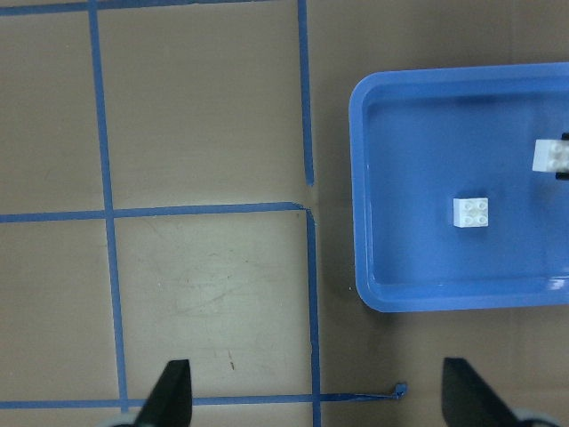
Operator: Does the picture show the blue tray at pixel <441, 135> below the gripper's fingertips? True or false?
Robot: false
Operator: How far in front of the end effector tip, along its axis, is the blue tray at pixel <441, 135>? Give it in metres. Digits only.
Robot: 0.333
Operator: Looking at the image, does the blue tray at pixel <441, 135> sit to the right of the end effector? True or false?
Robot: true
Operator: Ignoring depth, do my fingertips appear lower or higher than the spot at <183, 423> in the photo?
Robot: higher
